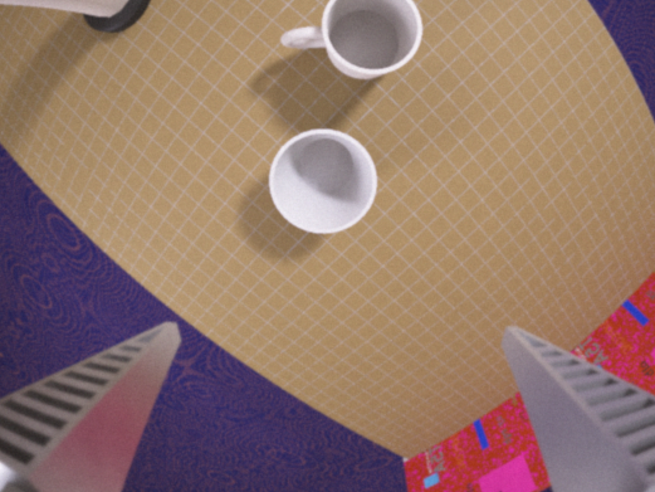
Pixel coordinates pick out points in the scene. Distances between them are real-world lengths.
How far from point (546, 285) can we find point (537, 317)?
2.12 inches

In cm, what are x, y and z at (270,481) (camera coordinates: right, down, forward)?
(-36.1, 148.0, 190.0)

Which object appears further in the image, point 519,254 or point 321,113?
point 519,254

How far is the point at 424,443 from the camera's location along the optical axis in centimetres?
55.5

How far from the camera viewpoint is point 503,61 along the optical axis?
309mm

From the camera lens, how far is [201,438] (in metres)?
1.73

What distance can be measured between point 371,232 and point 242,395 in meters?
1.44

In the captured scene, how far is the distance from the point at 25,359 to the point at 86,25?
228.7 centimetres

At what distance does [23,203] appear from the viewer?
1183 millimetres

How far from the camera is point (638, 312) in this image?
396 millimetres

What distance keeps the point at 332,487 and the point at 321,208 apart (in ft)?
7.27

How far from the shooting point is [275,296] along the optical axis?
0.43 metres

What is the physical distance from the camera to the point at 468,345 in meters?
0.46

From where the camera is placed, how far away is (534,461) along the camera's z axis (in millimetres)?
390

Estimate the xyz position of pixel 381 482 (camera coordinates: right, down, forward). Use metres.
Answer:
(0.330, 1.474, 1.876)
